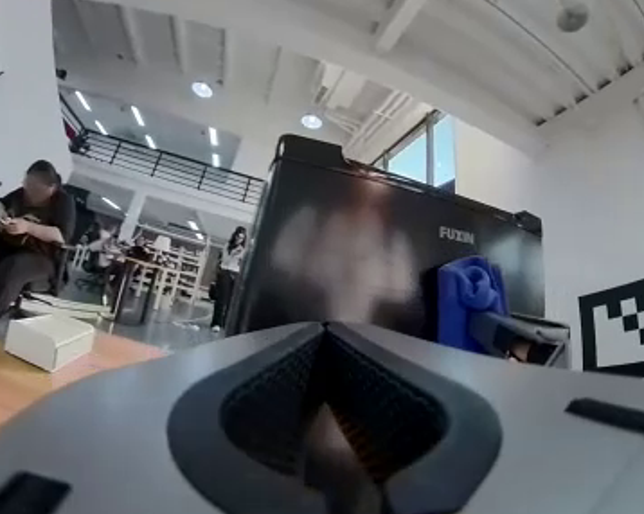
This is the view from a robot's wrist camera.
The z-distance from the camera to the spot at <511, 354> is nineteen centimetres.
The spot at <187, 96> appears at a camera distance of four hundred seventy centimetres.
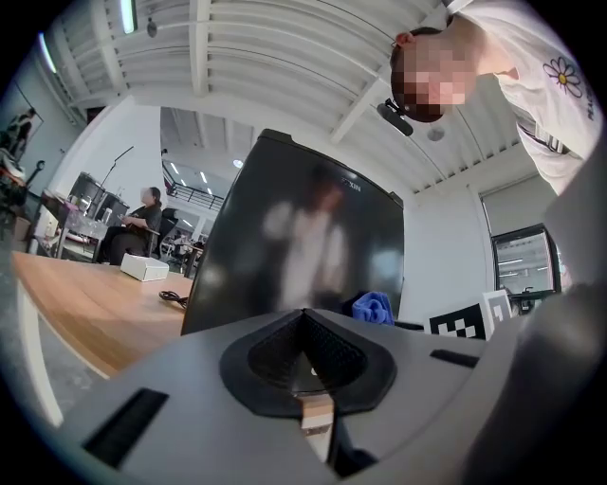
The z-distance from the camera to the spot at <309, 113> is one hundred forty-eight centimetres.
The spot at <289, 246> appears at a camera distance of twenty-two centimetres.
